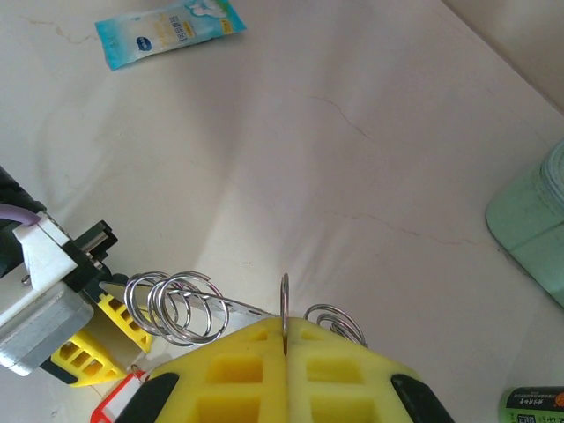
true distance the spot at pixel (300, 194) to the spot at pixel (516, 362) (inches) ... 10
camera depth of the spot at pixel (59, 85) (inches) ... 15
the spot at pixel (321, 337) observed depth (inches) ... 3
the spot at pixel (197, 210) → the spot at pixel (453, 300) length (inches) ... 10
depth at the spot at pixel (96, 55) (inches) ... 16
